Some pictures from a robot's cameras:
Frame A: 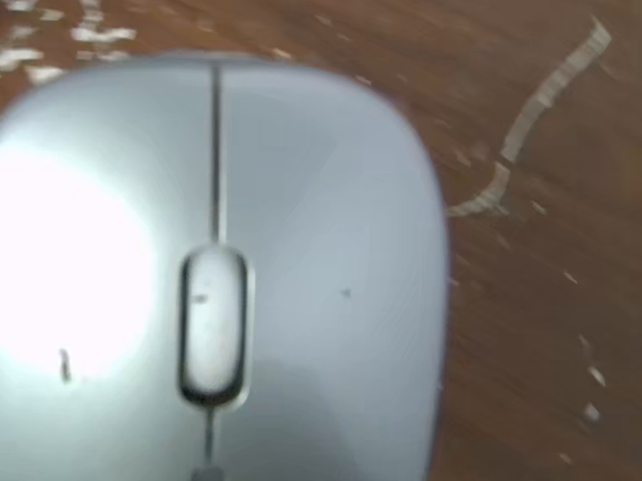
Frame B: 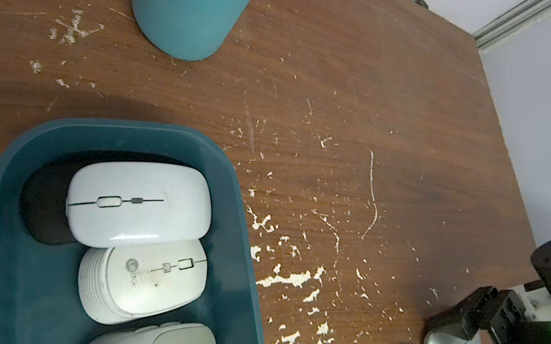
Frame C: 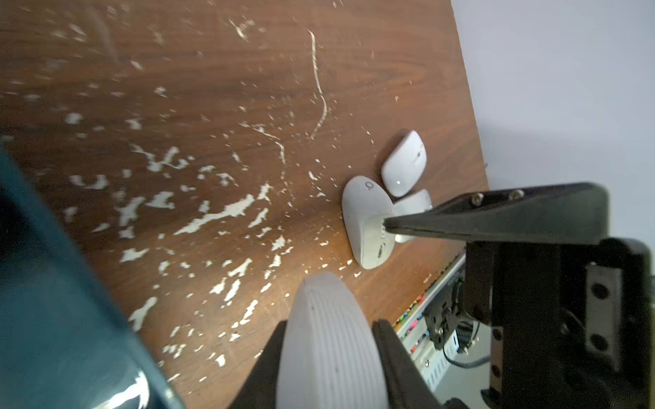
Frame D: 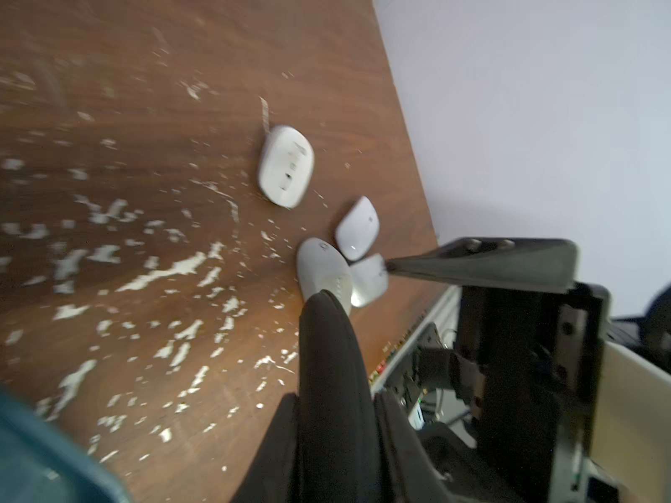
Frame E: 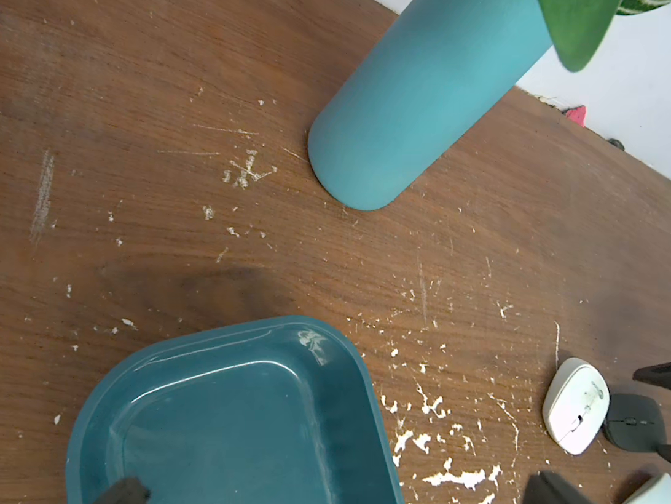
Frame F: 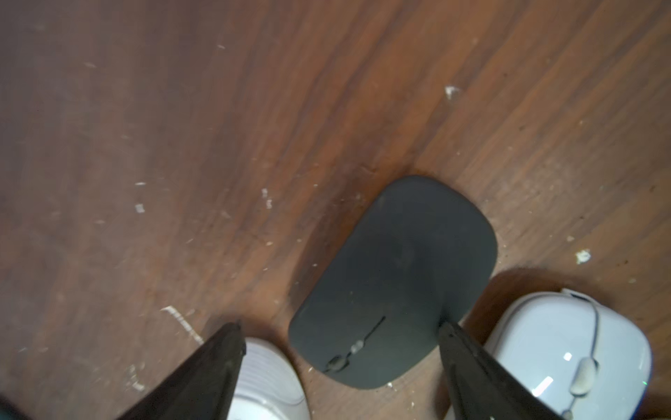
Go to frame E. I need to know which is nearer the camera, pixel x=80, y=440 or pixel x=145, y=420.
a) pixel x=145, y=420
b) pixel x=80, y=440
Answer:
b
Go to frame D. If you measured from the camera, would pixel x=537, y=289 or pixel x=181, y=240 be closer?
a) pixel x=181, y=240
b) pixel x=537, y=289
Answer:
b
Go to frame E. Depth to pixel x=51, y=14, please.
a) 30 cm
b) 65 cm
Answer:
a
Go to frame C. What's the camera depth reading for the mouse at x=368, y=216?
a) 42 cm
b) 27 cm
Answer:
b
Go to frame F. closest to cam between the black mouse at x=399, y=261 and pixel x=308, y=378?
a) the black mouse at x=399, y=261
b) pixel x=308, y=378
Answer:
a
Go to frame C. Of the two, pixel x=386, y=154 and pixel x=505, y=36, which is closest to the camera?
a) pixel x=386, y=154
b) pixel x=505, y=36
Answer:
a
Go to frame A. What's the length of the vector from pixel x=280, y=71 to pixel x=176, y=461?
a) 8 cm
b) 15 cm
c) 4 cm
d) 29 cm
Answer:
c
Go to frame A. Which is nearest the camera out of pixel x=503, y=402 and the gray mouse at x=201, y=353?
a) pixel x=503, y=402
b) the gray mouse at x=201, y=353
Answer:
b
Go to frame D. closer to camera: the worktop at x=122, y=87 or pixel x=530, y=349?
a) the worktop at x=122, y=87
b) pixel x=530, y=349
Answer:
b
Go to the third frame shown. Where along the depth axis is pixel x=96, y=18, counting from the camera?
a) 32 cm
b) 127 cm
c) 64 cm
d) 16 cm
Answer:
d
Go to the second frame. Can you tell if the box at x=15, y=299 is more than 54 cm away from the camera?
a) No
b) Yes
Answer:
a
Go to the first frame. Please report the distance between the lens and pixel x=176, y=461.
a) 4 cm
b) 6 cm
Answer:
b
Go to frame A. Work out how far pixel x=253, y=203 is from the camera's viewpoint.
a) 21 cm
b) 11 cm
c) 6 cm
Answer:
c
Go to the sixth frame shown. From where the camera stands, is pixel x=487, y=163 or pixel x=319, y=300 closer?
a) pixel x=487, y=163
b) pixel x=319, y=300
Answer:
a
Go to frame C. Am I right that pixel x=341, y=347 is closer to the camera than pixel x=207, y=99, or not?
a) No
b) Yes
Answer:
b
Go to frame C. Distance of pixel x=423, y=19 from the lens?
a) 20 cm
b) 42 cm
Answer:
b
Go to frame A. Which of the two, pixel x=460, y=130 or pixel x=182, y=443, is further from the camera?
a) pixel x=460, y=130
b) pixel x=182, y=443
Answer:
a
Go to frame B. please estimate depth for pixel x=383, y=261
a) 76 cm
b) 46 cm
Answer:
b
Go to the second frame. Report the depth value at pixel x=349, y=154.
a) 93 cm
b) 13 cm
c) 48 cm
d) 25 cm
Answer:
c
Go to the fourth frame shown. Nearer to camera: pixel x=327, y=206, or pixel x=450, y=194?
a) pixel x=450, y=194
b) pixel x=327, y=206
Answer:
b
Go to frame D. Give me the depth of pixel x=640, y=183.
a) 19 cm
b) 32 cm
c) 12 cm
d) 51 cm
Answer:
d
